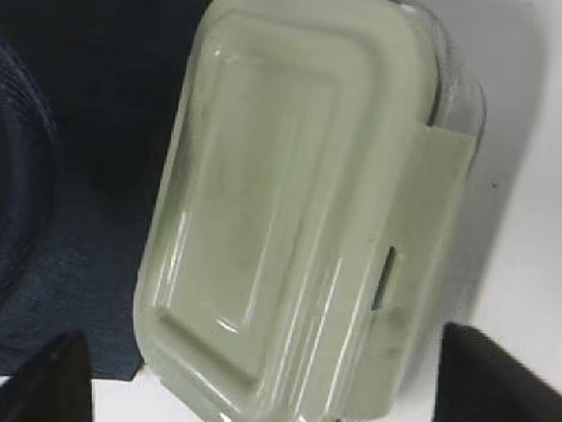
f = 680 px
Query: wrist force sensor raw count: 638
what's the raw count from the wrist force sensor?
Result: 638
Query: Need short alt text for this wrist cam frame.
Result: A pale green, rounded plastic case lies between two dark gripper fingertips, next to a black object on a white surface.
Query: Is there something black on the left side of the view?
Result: Yes, there's a black object along the left side.
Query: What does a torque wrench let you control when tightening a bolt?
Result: How much torque is applied
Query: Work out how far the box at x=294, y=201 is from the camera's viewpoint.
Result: 19.4 cm
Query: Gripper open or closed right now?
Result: It's open, with the two dark fingertips well apart.
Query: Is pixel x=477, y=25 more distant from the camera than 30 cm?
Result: no
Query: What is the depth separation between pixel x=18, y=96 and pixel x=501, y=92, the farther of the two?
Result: 3.7 cm
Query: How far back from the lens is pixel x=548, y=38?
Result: 21.0 cm
